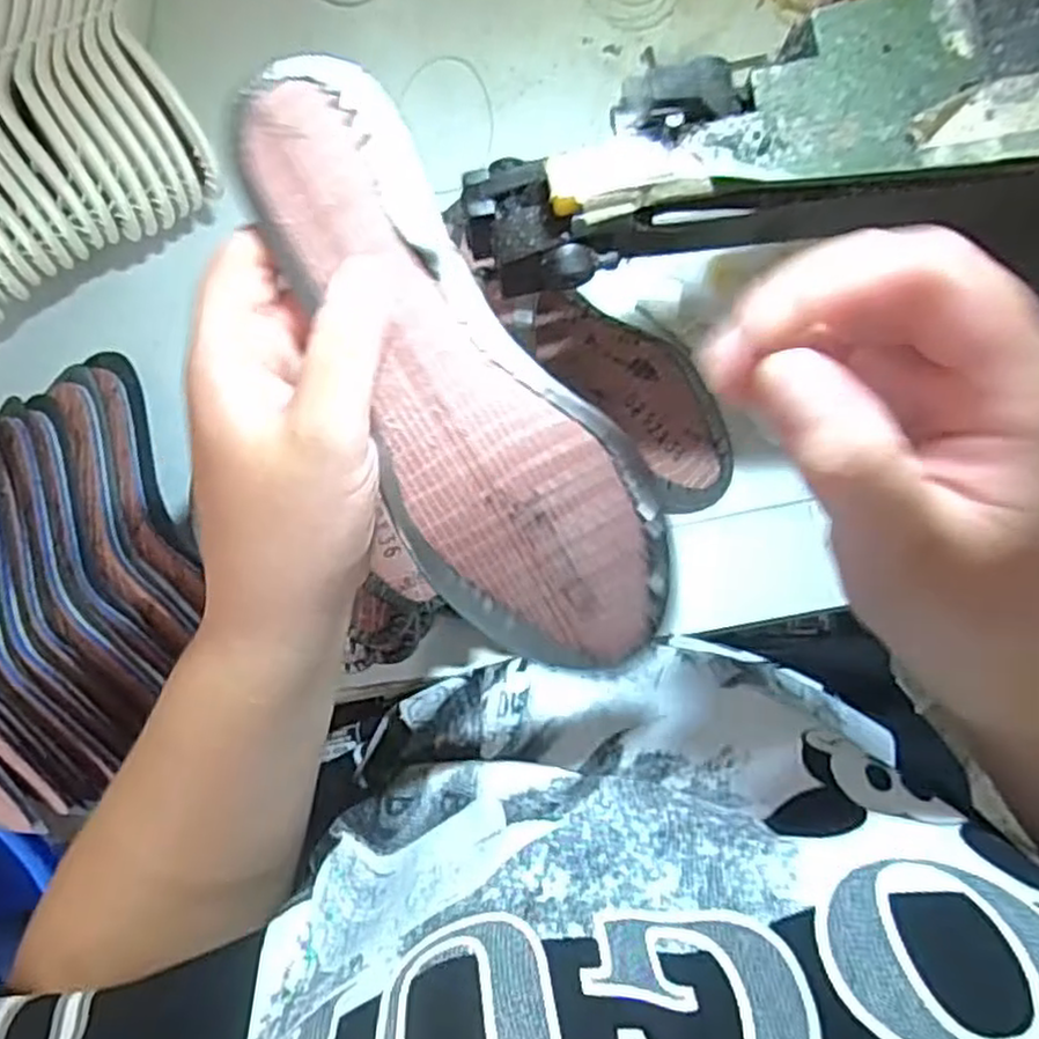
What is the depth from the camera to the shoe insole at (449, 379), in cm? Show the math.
Opposite edges: (238, 95), (634, 660)
Real size parallel to the image plane ≈ 22.3 cm
Apparent size = √((634 - 238)² + (660 - 95)²) = 690 px
Focal length ≈ 800 px
Depth = focal length × real size / apparent size = 800 × 22.3 / 690 = 25.9 cm
